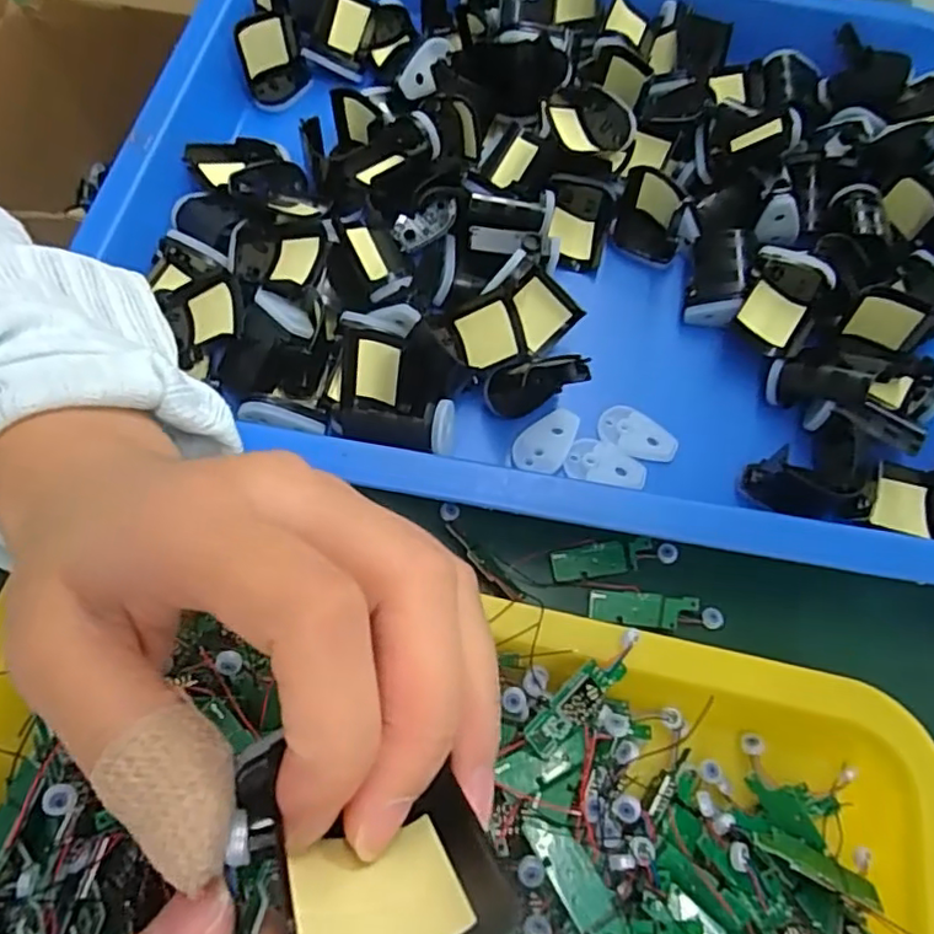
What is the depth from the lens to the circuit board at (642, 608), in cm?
27.6
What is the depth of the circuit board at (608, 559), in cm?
28.2
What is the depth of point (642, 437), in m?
0.300
